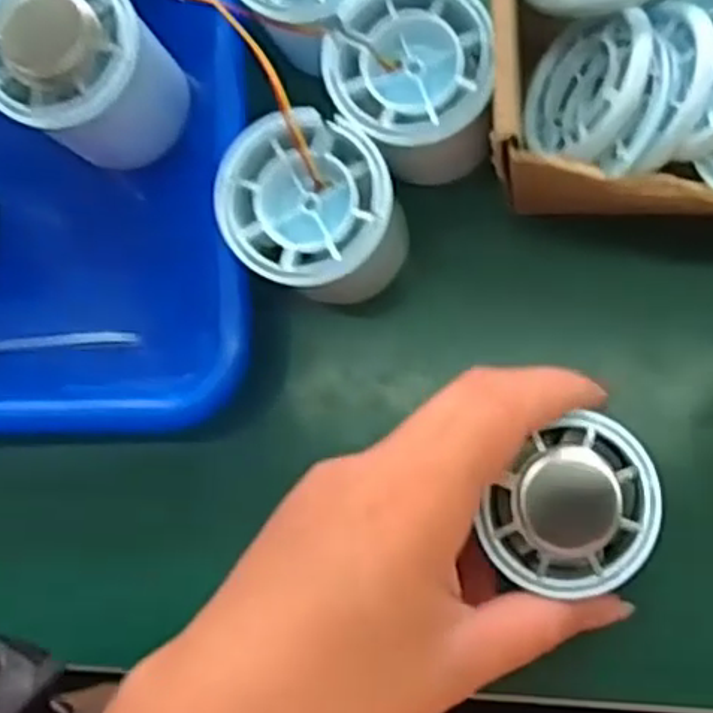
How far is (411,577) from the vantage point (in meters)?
0.230

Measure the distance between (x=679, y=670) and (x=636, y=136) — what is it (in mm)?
214

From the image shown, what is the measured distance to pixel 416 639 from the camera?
0.234 m

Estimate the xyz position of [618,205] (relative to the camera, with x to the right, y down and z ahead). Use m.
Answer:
(0.080, -0.045, 0.259)

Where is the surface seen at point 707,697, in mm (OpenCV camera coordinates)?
(142, 137, 334)

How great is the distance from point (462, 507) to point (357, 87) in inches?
5.53

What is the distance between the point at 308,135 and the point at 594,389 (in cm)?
12.2

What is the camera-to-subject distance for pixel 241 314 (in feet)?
1.021

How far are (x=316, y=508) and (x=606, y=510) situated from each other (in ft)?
0.277

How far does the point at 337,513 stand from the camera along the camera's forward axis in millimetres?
246

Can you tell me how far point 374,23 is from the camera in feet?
0.955

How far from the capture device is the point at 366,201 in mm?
284

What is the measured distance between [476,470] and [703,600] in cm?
16.4

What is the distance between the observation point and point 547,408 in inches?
9.85

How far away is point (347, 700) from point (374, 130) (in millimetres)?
172

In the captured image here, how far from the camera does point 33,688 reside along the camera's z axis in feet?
0.867

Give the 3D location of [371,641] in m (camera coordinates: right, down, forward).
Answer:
(0.005, 0.074, 0.227)

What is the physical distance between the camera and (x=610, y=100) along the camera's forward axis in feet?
0.889
